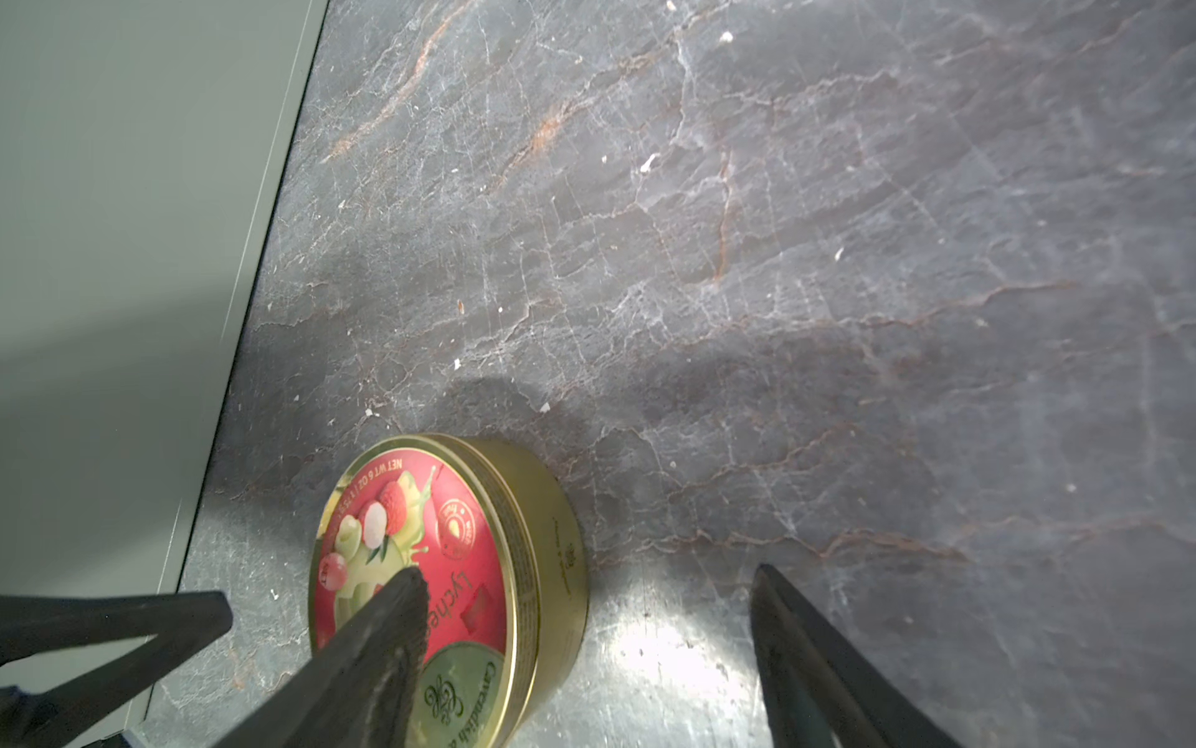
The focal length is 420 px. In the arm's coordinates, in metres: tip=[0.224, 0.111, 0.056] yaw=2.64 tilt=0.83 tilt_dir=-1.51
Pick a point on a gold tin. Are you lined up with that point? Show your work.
Gold tin: pixel (471, 707)
Spot straight below the gripper: (656, 551)
Gap right in the image ≈ -0.041 m
Gap up in the image ≈ -0.034 m
Image right, in the arm's axes = (cos(yaw), sin(yaw)) = (cos(2.64), sin(2.64)) = (-0.877, 0.481)
Image up, in the arm's axes = (-sin(yaw), cos(yaw)) = (-0.481, -0.877)
Move = gap right × image right + gap up × image up = -0.041 × (-0.877, 0.481) + (-0.034) × (-0.481, -0.877) = (0.052, 0.010) m
Goal = tip + move = (0.224, 0.111) + (0.052, 0.010) = (0.276, 0.121) m
Distance to move = √(0.052² + 0.010²) = 0.053 m
Lined up (within 0.02 m)? 0.053 ≥ 0.02, so no
